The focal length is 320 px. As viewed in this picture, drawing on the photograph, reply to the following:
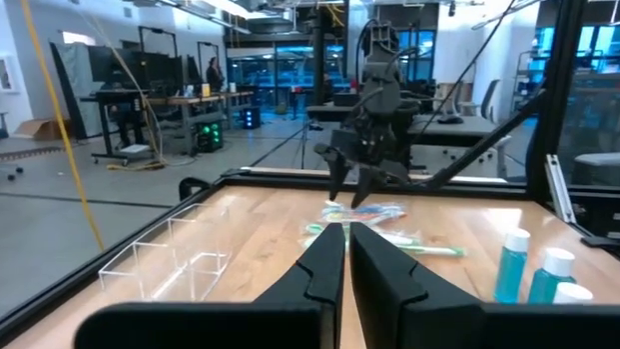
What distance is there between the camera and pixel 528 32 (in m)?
3.74

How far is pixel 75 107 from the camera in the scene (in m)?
4.28

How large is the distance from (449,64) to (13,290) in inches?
175.88

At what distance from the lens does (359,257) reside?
3.47 inches

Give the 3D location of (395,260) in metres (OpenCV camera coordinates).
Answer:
(0.020, 0.020, 0.075)

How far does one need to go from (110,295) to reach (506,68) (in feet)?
15.09

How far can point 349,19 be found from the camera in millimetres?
1219

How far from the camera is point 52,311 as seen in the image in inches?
14.37

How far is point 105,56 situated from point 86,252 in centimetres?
278.0

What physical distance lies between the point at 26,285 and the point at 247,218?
6.364 feet

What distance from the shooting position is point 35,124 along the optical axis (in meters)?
4.65

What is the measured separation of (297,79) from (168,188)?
2.50m

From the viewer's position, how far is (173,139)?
432.0cm

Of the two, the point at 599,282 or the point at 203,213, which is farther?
the point at 203,213

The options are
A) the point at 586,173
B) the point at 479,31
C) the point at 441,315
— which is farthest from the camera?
the point at 479,31

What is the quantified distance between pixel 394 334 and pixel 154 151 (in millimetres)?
4627

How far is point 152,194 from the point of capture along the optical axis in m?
3.08

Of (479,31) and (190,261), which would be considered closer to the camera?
(190,261)

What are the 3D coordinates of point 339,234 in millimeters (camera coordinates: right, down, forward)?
(9, 17, 94)

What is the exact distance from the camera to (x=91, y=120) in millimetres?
4348

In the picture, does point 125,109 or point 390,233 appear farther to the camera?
point 125,109

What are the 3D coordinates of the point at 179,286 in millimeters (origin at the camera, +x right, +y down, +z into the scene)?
(-166, 142, 410)

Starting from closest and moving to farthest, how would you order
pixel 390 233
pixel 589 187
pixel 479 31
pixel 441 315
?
pixel 441 315, pixel 390 233, pixel 589 187, pixel 479 31
